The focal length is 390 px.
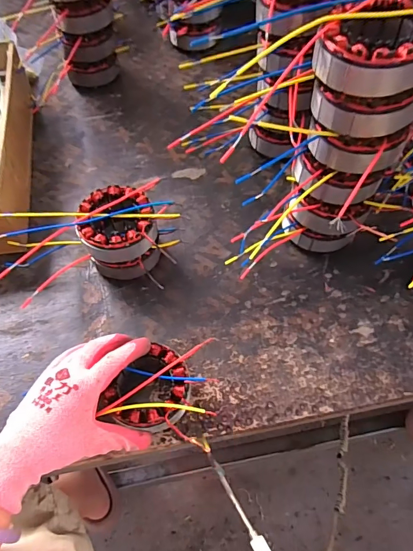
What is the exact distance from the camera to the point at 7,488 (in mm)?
261

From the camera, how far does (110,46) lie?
25.36 inches

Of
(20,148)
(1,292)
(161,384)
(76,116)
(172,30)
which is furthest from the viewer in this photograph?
(172,30)

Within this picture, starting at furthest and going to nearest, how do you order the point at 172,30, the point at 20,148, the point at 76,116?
1. the point at 172,30
2. the point at 76,116
3. the point at 20,148

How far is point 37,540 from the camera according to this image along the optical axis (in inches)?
12.96

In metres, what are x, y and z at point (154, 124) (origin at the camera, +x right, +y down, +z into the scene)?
(-0.082, -0.220, 0.629)

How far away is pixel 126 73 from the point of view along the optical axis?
702mm

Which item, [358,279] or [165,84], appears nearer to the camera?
[358,279]

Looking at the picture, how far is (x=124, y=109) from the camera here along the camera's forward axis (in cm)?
65.4

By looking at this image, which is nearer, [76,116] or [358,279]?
[358,279]

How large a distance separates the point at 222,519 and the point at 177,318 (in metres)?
0.600

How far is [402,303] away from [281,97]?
0.905 ft

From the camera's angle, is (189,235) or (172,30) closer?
(189,235)

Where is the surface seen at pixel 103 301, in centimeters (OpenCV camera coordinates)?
(-12.2, 3.5, 45.4)

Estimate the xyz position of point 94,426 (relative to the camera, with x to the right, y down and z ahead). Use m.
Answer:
(-0.096, 0.131, 0.311)

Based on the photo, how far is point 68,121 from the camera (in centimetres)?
63.5

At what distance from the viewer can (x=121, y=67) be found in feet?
2.310

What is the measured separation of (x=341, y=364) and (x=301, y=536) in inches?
22.81

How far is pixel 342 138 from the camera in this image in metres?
0.375

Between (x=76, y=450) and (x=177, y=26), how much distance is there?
679 millimetres

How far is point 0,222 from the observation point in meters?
0.446

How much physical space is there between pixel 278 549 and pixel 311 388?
1.913 feet

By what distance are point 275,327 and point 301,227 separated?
11.9 centimetres
